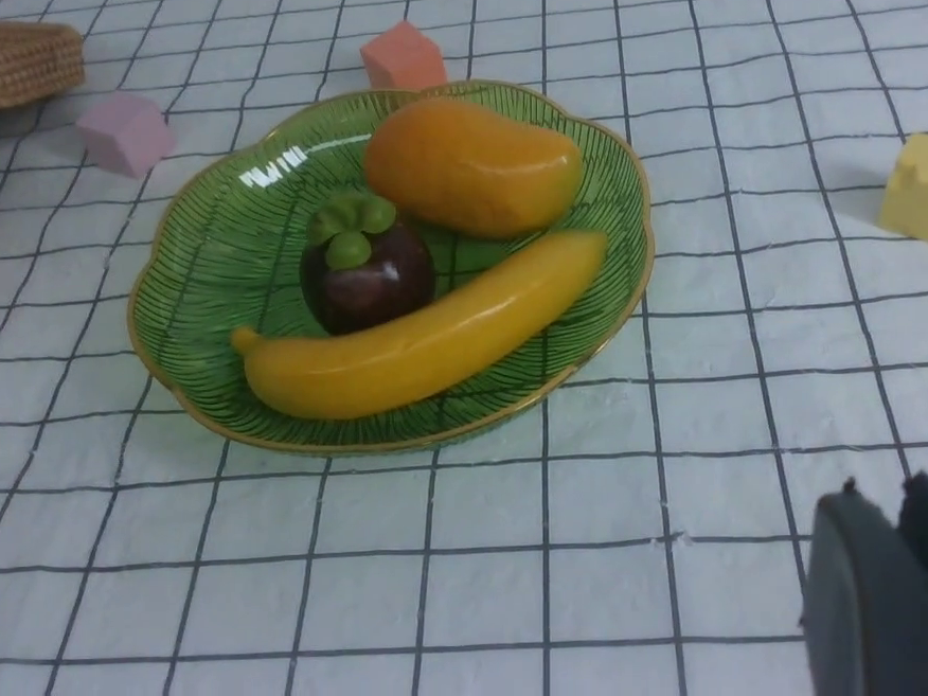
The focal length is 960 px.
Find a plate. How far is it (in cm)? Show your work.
Position in the image: (217, 281)
Endpoints: (131, 294), (653, 245)
Size in pixels = √((653 - 131)² + (294 - 245)²) = 524 px
Physical size ≈ 24.6 cm
Distance from the camera = focal length · physical size / size in pixels = 960 · 24.6 / 524 = 45.1 cm
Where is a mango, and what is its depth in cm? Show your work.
Position in the image: (476, 170)
Endpoints: (372, 137), (572, 203)
Size in pixels = √((572 - 372)² + (203 - 137)²) = 211 px
Physical size ≈ 10.9 cm
Distance from the camera = focal length · physical size / size in pixels = 960 · 10.9 / 211 = 49.6 cm
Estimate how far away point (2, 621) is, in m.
0.392
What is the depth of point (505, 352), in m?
0.435
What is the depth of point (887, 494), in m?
0.375
